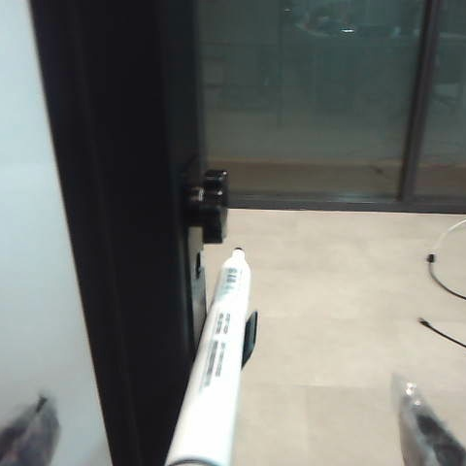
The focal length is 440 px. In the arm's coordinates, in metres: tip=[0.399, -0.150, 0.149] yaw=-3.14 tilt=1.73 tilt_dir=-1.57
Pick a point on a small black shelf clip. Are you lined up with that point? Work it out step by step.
Small black shelf clip: pixel (249, 336)
Going straight down, the gripper lands at: (226, 457)
Error right in the picture: about 0.002 m
Error up in the picture: about 0.053 m
Picture right, in the arm's axes = (cos(yaw), sin(yaw)) = (cos(-3.14), sin(-3.14)) = (-1.000, -0.002)
Picture up, in the arm's axes = (-sin(yaw), cos(yaw)) = (0.002, -1.000)
Move = error right * picture right + error up * picture up = 0.002 * (-1.000, -0.002) + 0.053 * (0.002, -1.000) = (-0.002, -0.053) m
Goal = tip + move = (0.399, -0.150) + (-0.002, -0.053) = (0.397, -0.203) m
Distance to move = sqrt((-0.002)^2 + (-0.053)^2) = 0.053 m
Lined up (within 0.02 m)? 0.053 >= 0.02, so no
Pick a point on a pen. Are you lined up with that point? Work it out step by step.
Pen: pixel (220, 360)
Going straight down, the gripper lands at: (226, 457)
Error right in the picture: about -0.006 m
Error up in the picture: about 0.033 m
Picture right, in the arm's axes = (cos(yaw), sin(yaw)) = (cos(-3.14), sin(-3.14)) = (-1.000, -0.002)
Picture up, in the arm's axes = (-sin(yaw), cos(yaw)) = (0.002, -1.000)
Move = error right * picture right + error up * picture up = -0.006 * (-1.000, -0.002) + 0.033 * (0.002, -1.000) = (0.006, -0.033) m
Goal = tip + move = (0.399, -0.150) + (0.006, -0.033) = (0.405, -0.183) m
Distance to move = sqrt(0.006^2 + (-0.033)^2) = 0.034 m
Lined up (within 0.02 m)? 0.034 >= 0.02, so no
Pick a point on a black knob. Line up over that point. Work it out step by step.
Black knob: pixel (208, 204)
Going straight down, the gripper lands at: (226, 457)
Error right in the picture: about -0.010 m
Error up in the picture: about 0.042 m
Picture right, in the arm's axes = (cos(yaw), sin(yaw)) = (cos(-3.14), sin(-3.14)) = (-1.000, -0.002)
Picture up, in the arm's axes = (-sin(yaw), cos(yaw)) = (0.002, -1.000)
Move = error right * picture right + error up * picture up = -0.010 * (-1.000, -0.002) + 0.042 * (0.002, -1.000) = (0.010, -0.042) m
Goal = tip + move = (0.399, -0.150) + (0.010, -0.042) = (0.409, -0.192) m
Distance to move = sqrt(0.010^2 + (-0.042)^2) = 0.043 m
Lined up before moving (within 0.02 m)? 0.043 >= 0.02, so no
